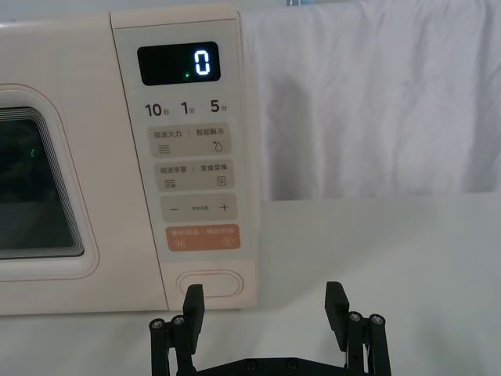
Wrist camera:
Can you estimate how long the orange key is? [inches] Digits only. 2.3
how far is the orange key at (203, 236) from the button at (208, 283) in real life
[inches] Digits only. 1.9
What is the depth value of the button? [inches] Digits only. 10.5
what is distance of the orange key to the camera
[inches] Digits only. 9.8
